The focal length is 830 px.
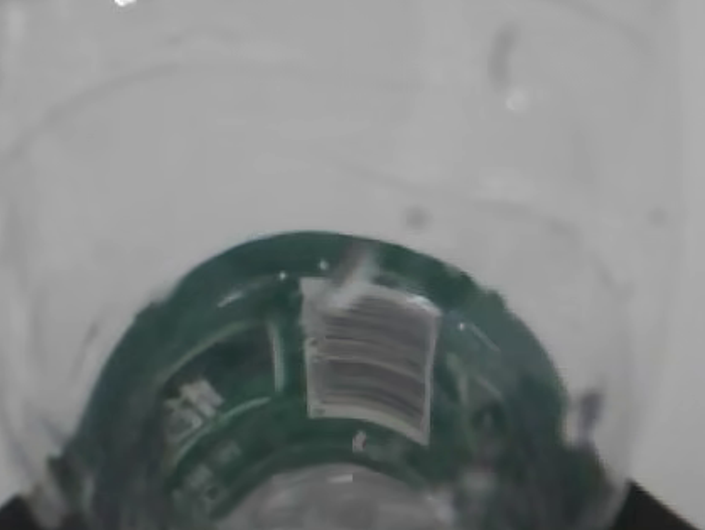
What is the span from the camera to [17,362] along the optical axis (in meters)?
0.222

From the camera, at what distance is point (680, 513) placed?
6.47 inches

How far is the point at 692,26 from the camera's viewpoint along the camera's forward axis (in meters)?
0.305

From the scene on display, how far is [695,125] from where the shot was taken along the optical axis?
258 millimetres

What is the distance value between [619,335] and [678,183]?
64mm

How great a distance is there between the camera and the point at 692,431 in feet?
0.581

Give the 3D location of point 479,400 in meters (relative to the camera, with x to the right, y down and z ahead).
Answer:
(0.029, 0.031, 0.193)

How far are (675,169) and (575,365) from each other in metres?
0.086

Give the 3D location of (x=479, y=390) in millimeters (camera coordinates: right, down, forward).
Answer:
(30, 29, 195)

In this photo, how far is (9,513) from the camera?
0.086 meters

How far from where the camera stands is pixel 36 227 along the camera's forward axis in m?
0.272

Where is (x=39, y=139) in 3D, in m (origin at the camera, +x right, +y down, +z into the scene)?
(-0.119, -0.048, 0.313)

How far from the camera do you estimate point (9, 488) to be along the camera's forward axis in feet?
0.614

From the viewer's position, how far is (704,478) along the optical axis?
6.64 inches
